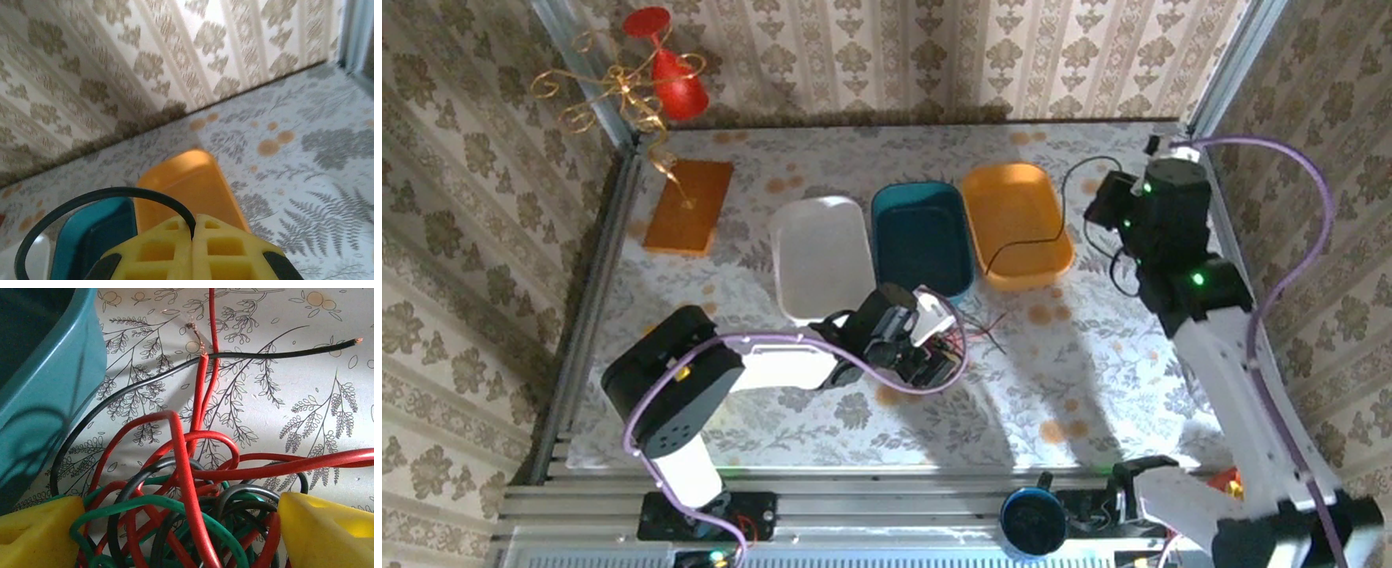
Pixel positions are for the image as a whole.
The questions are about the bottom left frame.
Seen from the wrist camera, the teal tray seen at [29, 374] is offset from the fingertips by 4.5 centimetres to the left.
